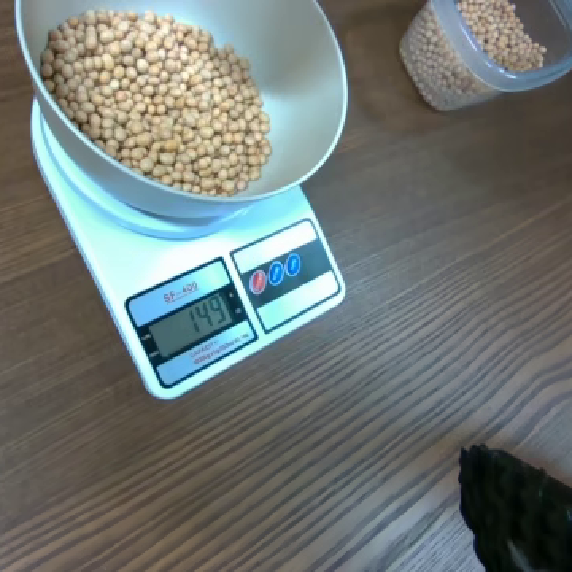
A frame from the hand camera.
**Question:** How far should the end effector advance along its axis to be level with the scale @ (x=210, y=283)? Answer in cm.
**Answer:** 20.6 centimetres

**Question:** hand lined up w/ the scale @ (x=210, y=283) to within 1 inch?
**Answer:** nope

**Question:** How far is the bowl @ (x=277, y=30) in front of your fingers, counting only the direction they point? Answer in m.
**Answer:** 0.269 metres

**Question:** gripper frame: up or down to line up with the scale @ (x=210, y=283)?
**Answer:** down

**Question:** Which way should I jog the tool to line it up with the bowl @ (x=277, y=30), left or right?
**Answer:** right

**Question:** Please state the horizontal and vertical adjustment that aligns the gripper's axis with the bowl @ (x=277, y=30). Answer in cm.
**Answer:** right 2.5 centimetres, then up 7.5 centimetres

